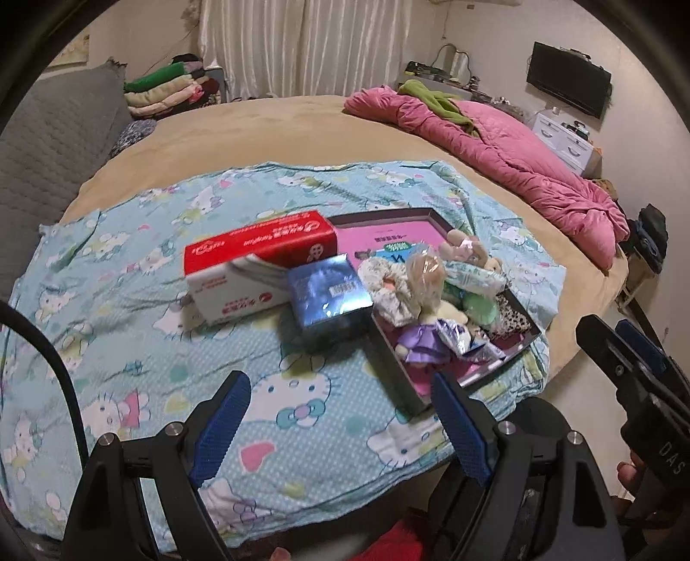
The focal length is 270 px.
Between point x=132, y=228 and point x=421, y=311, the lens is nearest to point x=421, y=311.
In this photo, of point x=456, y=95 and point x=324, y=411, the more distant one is point x=456, y=95.
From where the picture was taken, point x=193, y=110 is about 112.6 cm away.
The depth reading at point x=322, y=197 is 50.3 cm.
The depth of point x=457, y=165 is 74.0 cm.
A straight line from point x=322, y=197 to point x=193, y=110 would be 145.6 cm long.
